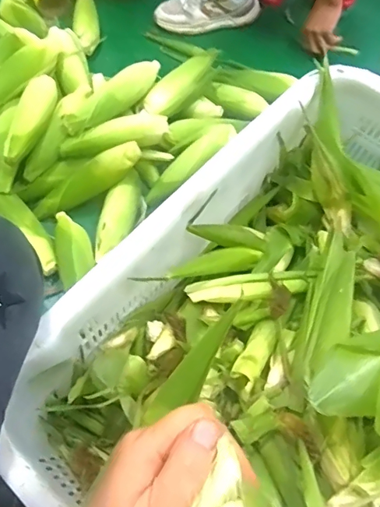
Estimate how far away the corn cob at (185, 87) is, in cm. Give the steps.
Endpoints: (147, 112), (218, 52)
Actual span ≈ 20.5 cm
Span in pixels = sqrt((218 - 147)^2 + (112 - 52)^2) = 93 px
Focal length ≈ 450 px
Depth = focal length * actual span / span in pixels = 450 * 20.5 / 93 = 99.2 cm
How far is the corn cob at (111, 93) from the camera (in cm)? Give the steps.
Endpoints: (66, 129), (160, 66)
Actual span ≈ 23.2 cm
Span in pixels = sqrt((160 - 66)^2 + (129 - 66)^2) = 113 px
Depth = focal length * actual span / span in pixels = 450 * 23.2 / 113 = 92.4 cm
